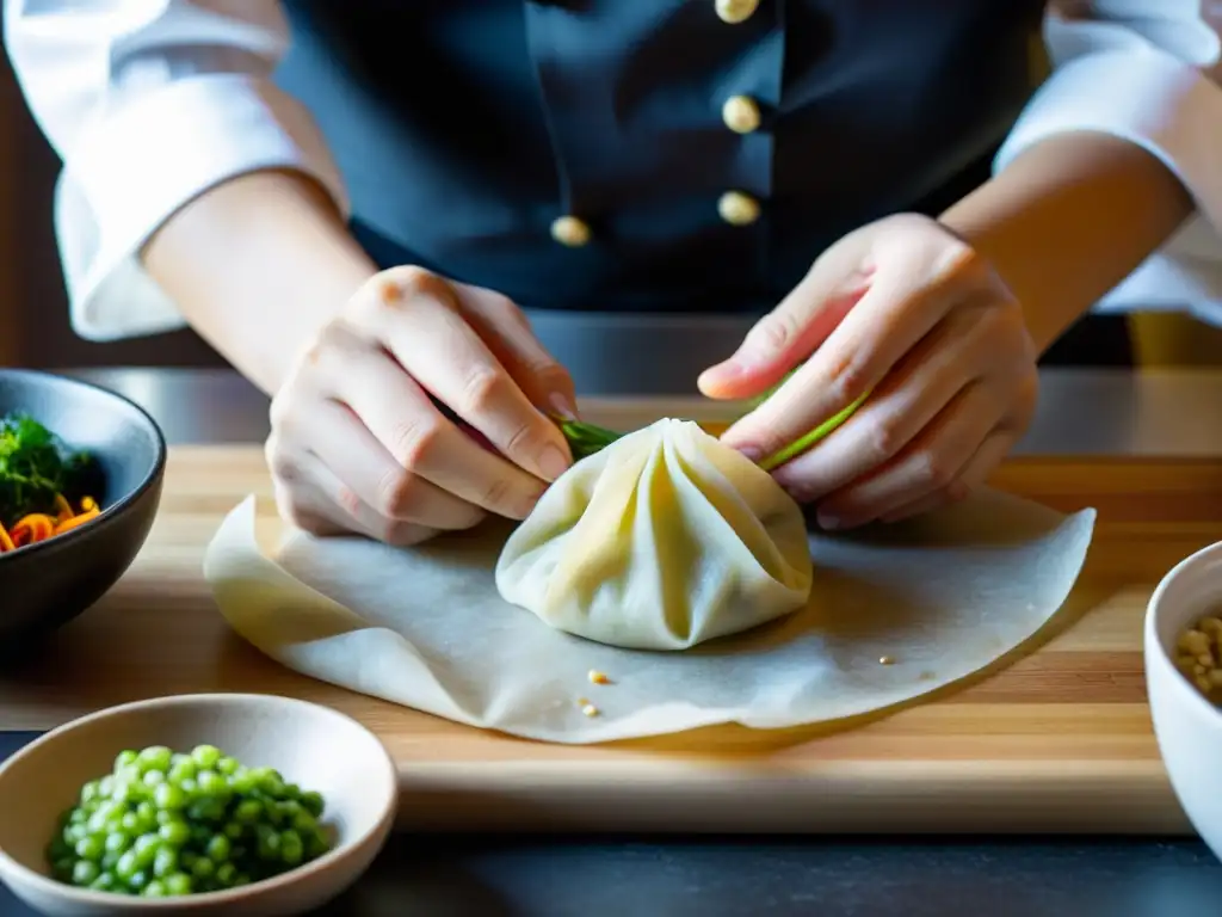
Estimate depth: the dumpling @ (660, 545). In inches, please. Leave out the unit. 23.9
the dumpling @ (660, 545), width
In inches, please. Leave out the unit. 3.5
